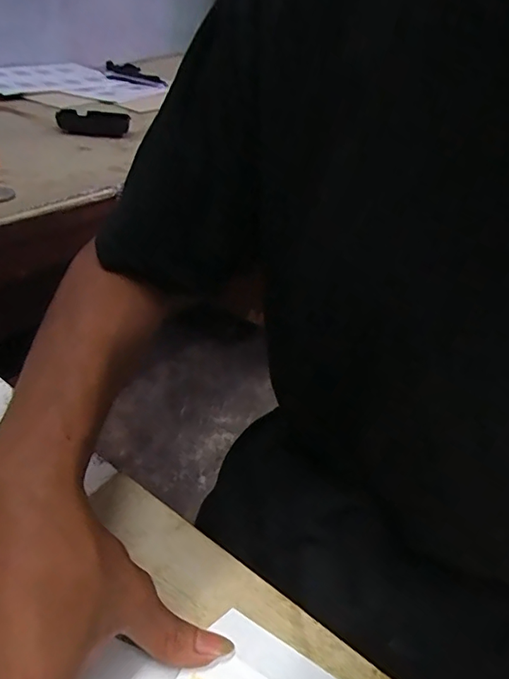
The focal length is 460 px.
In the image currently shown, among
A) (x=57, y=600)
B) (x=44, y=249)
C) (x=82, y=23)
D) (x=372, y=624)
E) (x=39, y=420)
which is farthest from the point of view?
(x=82, y=23)

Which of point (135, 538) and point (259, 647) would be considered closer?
point (259, 647)

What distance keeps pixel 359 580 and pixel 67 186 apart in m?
0.510

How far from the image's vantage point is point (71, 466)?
0.226 metres

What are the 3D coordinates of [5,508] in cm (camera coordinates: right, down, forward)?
(-11.1, 7.5, 20.6)

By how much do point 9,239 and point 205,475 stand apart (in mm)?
842

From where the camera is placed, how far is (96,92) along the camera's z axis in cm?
102.7

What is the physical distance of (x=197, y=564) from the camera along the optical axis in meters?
0.287

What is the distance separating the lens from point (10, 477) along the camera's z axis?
0.212 meters

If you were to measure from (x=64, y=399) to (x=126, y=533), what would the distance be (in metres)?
0.101

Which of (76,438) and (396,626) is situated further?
(396,626)

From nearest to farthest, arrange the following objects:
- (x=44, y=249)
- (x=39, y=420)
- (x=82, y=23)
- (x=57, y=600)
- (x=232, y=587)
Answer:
(x=57, y=600)
(x=39, y=420)
(x=232, y=587)
(x=44, y=249)
(x=82, y=23)

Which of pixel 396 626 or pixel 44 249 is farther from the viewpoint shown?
pixel 44 249

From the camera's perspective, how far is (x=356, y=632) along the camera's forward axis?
32.6 centimetres

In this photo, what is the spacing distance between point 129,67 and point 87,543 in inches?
50.11

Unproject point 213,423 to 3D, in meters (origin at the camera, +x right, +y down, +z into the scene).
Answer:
(-0.120, 0.242, 1.338)

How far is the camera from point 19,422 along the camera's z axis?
0.243m

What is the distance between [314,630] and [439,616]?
0.126 metres

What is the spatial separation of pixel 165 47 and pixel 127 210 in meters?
1.190

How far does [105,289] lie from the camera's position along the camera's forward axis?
322mm

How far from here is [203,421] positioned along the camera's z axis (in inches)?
52.68

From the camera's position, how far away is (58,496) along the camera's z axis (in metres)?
0.211

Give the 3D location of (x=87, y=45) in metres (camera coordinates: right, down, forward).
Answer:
(-0.383, -0.672, 1.059)
